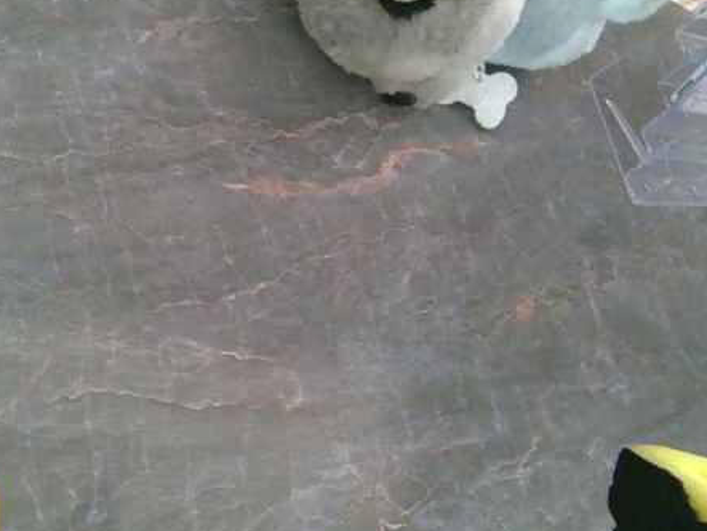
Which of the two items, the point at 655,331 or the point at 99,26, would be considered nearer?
the point at 99,26

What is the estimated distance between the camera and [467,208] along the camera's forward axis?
37.3 cm

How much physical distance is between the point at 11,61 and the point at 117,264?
0.324ft

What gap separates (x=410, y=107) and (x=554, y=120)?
129 mm

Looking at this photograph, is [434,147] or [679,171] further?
[679,171]

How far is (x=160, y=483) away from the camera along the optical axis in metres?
0.23

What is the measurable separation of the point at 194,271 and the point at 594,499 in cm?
24.8

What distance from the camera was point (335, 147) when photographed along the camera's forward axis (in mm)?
332

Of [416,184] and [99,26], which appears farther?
[416,184]

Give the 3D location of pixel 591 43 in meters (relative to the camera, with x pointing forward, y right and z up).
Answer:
(0.424, 0.155, 0.146)

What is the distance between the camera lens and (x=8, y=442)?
0.690 ft

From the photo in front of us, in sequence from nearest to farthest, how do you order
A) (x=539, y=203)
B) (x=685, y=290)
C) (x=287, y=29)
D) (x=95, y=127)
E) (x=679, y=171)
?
1. (x=95, y=127)
2. (x=287, y=29)
3. (x=539, y=203)
4. (x=685, y=290)
5. (x=679, y=171)

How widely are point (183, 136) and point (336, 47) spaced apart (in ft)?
0.30

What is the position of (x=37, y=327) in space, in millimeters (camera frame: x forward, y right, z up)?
(226, -118, -23)

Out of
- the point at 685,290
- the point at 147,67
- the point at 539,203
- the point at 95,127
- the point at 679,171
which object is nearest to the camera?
the point at 95,127

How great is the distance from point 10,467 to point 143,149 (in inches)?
5.49

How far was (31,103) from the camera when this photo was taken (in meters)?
0.25

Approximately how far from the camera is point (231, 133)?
29.9 centimetres

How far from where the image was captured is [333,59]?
1.079 feet

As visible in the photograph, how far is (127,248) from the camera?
254 mm

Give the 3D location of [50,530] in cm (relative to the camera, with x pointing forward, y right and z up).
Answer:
(21.0, -10.5, -9.2)

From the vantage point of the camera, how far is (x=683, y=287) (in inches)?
18.38

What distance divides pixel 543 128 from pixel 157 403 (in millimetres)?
318
